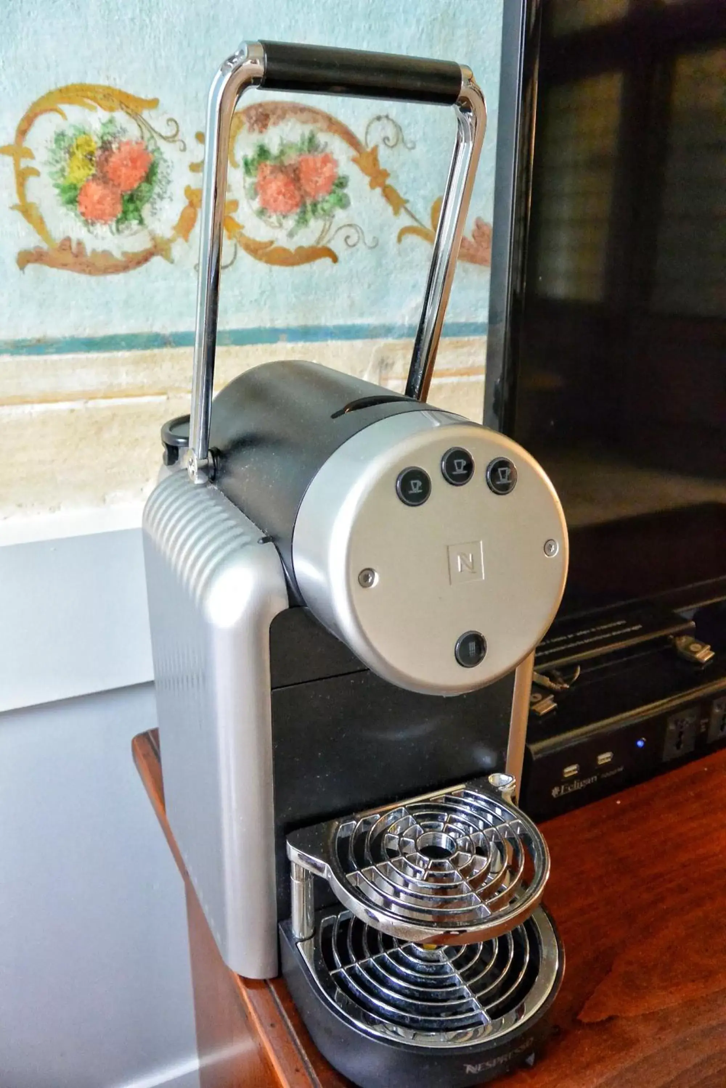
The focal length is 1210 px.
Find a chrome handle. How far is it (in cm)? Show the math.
Location: (213, 227)
Endpoints: (187, 469), (461, 68)
Apparent size = √((461 - 187)² + (469 - 68)²) = 486 px
Real size ≈ 26.2 cm
Depth = focal length · real size / apparent size = 1210 · 26.2 / 486 = 65.2 cm
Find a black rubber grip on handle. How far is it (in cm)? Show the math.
Location: (358, 74)
Endpoints: (265, 63), (460, 85)
Apparent size = √((460 - 265)² + (85 - 63)²) = 196 px
Real size ≈ 9.9 cm
Depth = focal length · real size / apparent size = 1210 · 9.9 / 196 = 61.1 cm
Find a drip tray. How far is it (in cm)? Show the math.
Location: (431, 864)
Endpoints: (294, 868), (549, 862)
Apparent size = √((549 - 294)² + (868 - 862)²) = 255 px
Real size ≈ 13.3 cm
Depth = focal length · real size / apparent size = 1210 · 13.3 / 255 = 63.1 cm
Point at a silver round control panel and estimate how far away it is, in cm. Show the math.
Location: (432, 551)
Endpoints: (358, 433), (508, 670)
Apparent size = √((508 - 358)² + (670 - 433)²) = 280 px
Real size ≈ 13.0 cm
Depth = focal length · real size / apparent size = 1210 · 13.0 / 280 = 56.2 cm
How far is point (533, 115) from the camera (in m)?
0.731
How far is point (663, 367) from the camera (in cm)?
86.4
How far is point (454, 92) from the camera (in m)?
0.642
